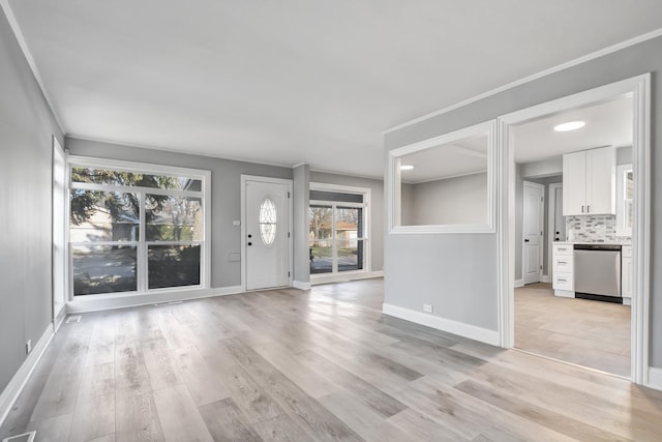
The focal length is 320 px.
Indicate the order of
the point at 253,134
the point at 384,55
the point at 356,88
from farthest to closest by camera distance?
the point at 253,134
the point at 356,88
the point at 384,55

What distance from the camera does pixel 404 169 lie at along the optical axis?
696cm

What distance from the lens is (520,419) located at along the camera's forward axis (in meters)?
1.90

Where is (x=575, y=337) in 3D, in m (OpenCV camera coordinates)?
(2.56, 1.22, 3.36)

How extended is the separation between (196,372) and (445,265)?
2697 millimetres

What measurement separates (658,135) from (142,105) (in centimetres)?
453

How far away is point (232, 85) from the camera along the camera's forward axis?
301 centimetres

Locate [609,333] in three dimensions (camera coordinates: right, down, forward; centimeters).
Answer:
(304, 123, 350)

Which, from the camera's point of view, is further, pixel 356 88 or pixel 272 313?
pixel 272 313

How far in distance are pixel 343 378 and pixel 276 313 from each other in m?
2.19

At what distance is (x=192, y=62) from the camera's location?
2598mm

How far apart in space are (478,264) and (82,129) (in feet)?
17.1

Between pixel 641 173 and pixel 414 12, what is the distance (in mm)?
1965

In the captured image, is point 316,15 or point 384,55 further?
point 384,55

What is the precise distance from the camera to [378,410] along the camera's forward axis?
6.59 ft

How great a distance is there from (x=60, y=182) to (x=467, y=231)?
5.30m

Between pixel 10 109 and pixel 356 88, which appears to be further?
pixel 356 88

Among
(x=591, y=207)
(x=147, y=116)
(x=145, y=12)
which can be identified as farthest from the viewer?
(x=591, y=207)

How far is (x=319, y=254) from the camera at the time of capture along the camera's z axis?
729 cm

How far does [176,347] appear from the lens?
10.4 feet

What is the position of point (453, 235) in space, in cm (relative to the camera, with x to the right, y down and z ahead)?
(137, 16, 357)

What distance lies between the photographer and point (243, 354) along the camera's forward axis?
2951 millimetres

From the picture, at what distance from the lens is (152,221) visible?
521 cm
